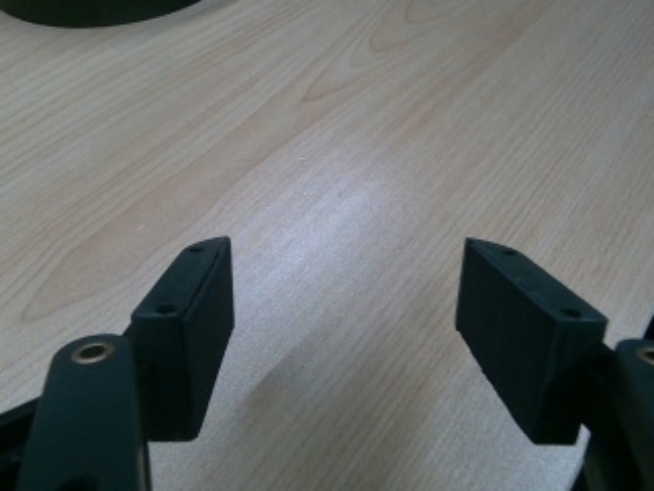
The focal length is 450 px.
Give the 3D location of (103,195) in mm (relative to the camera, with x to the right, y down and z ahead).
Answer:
(-79, -18, 153)

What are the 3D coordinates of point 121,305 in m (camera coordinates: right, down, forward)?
(-0.061, 0.018, 0.129)

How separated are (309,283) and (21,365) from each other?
84 mm

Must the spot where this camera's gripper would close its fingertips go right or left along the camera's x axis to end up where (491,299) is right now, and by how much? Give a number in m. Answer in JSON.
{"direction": "right", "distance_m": 0.028}

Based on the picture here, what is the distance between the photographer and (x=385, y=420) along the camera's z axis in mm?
114

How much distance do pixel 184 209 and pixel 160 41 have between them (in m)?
0.10

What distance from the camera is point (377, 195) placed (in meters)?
0.15

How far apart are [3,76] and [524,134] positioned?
0.22 meters

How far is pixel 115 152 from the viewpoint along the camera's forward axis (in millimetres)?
165

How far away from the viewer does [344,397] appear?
0.382 ft

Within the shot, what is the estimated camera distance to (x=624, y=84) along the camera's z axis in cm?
19.1

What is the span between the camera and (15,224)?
145 mm

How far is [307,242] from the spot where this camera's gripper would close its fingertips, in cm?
3.2

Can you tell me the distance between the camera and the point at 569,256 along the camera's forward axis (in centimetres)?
14.3

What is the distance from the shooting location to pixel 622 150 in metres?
0.17

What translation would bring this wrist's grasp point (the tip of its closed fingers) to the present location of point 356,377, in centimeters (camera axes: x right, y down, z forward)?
(0.4, 2.8, 0.6)

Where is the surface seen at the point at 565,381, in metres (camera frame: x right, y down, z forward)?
(0.037, 0.021, 0.071)

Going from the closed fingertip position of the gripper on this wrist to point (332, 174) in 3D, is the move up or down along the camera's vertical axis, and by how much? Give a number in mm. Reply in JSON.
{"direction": "up", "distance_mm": 33}

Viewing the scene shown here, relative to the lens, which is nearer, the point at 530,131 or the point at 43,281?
the point at 43,281

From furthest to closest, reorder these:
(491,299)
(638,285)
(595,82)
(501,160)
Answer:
(595,82)
(501,160)
(638,285)
(491,299)

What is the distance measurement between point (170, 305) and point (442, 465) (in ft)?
0.26

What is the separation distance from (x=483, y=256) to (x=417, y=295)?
45 millimetres

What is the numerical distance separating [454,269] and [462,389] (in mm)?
37

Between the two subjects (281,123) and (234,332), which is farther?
(281,123)

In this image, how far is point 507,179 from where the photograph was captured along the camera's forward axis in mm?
161

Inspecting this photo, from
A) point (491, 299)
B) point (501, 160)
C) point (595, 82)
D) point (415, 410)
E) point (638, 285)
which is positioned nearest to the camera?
point (491, 299)

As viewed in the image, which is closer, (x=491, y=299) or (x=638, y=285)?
(x=491, y=299)
